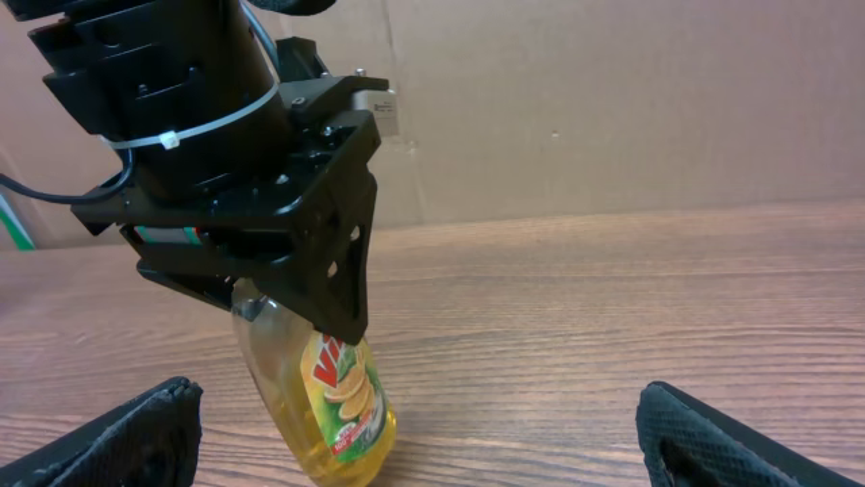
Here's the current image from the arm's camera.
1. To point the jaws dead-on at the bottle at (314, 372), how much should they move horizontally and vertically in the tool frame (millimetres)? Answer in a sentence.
You'd move 53 mm left and 66 mm down.
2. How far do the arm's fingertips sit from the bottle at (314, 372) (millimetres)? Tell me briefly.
Approximately 120 mm.
